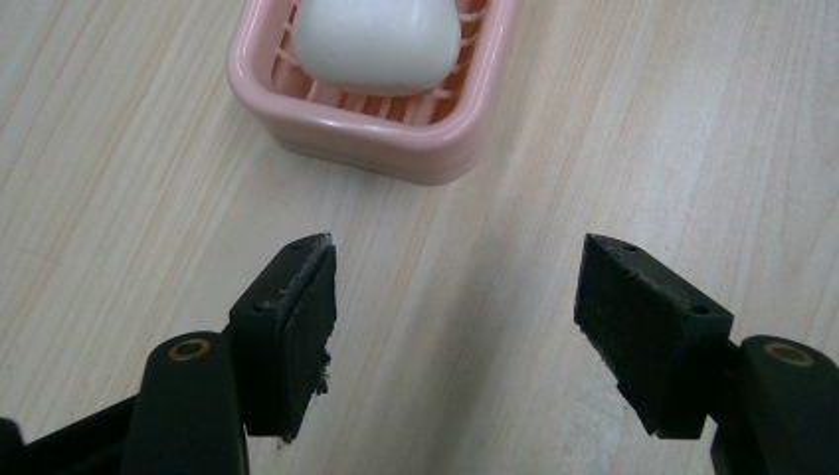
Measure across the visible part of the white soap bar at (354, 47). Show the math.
Actual size ~ 4.8 cm
Edges: (293, 47), (458, 47)
Size in pixels = 458 - 293 = 165 px
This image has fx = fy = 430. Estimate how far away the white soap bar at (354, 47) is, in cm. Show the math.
Depth = focal length * actual size / size in pixels = 430 * 4.8 / 165 = 12.5 cm
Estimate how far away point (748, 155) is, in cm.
15.1
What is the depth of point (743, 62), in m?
0.156
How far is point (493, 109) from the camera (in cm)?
15.4
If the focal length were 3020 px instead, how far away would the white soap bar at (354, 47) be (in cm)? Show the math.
Depth = focal length * actual size / size in pixels = 3020 * 4.8 / 165 = 87.9 cm
